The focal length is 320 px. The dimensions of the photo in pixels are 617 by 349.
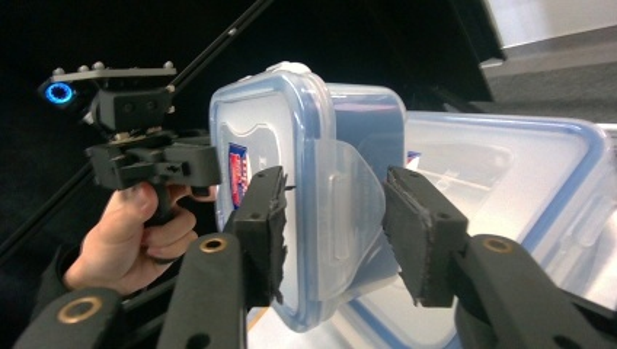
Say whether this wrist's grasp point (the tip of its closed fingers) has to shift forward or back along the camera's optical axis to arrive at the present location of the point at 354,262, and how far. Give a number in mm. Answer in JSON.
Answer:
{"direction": "forward", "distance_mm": 23}

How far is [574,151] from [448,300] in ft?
0.316

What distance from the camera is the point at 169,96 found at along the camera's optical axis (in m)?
0.269

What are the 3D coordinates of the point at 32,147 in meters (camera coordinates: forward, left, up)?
(0.935, 0.820, 0.079)

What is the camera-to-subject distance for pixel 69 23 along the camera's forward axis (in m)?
0.908

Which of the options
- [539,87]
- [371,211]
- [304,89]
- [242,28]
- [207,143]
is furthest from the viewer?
[539,87]

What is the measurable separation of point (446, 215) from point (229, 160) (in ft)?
0.457

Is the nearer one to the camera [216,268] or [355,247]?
[216,268]

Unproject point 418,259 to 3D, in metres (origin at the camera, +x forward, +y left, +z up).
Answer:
(0.076, -0.026, -0.021)

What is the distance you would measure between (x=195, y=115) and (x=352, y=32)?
0.685 meters

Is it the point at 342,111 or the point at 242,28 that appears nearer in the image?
the point at 342,111

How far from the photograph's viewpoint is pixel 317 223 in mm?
123

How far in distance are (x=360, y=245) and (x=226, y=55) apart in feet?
3.495

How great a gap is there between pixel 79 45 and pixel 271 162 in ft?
3.588

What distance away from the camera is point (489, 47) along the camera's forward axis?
1.610m

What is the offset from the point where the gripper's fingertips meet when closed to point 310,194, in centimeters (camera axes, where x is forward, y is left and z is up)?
(0.9, 0.8, -0.1)

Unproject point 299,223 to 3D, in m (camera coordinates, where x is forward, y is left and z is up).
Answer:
(0.121, 0.003, -0.019)

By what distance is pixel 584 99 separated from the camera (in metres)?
1.161

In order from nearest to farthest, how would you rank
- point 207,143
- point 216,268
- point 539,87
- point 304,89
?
1. point 216,268
2. point 304,89
3. point 207,143
4. point 539,87

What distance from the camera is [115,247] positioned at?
0.824 ft

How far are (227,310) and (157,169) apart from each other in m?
0.176

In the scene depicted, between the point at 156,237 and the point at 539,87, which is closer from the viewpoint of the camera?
the point at 156,237

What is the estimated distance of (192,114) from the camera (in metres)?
1.051

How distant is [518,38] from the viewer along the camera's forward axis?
1521 mm

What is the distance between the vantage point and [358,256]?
132 mm

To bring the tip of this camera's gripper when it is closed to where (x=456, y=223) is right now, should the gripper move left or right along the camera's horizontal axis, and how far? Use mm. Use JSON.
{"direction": "right", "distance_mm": 23}

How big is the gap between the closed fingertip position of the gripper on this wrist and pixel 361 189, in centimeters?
1.0
